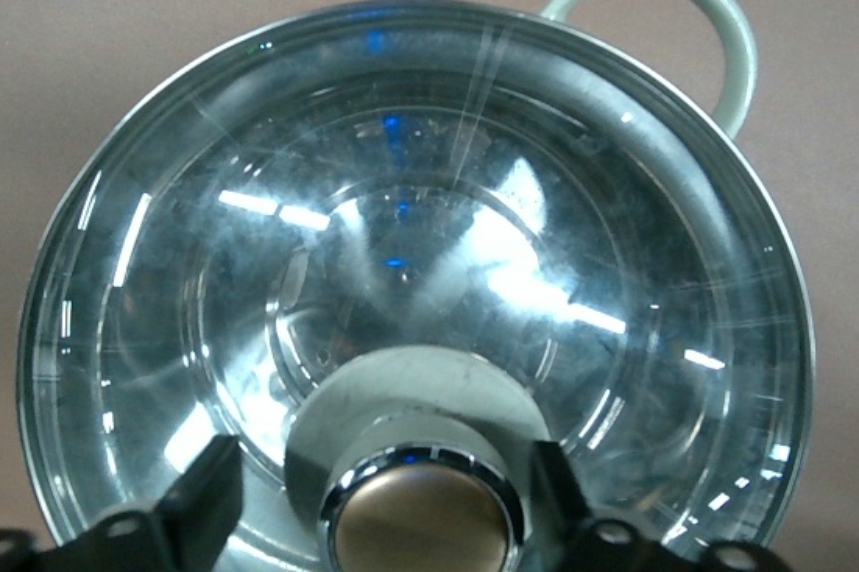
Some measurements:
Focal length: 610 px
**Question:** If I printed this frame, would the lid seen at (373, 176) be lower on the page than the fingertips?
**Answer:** No.

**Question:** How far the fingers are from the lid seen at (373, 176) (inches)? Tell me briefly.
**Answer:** Estimated at 4.2 inches.

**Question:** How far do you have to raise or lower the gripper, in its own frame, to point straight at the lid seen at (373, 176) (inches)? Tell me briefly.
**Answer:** It's 3.3 inches up.

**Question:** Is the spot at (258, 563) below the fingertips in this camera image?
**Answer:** Yes.

